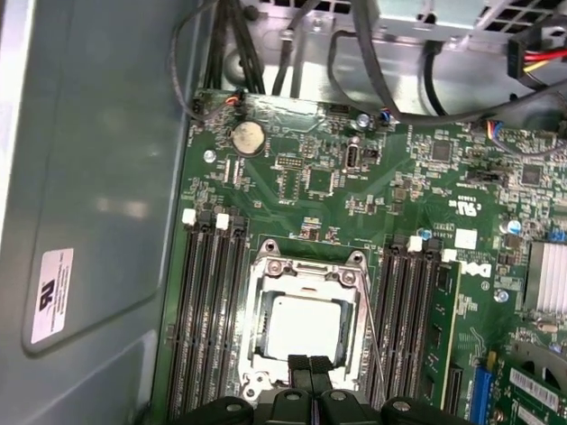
Say whether the surface at (132, 50) sits closer to the lens than the surface at (386, 346) does. True or false?
Answer: True
Of the surface at (534, 237) and the surface at (50, 13), which lies nearer to the camera? Use a full sentence.
Answer: Between the surface at (50, 13) and the surface at (534, 237), the nearer to the camera turns out to be the surface at (50, 13).
Tell me the distance from the viewpoint to the surface at (155, 360). Answer in cm. Use a full sentence.
Answer: The depth of the surface at (155, 360) is 22.8cm.
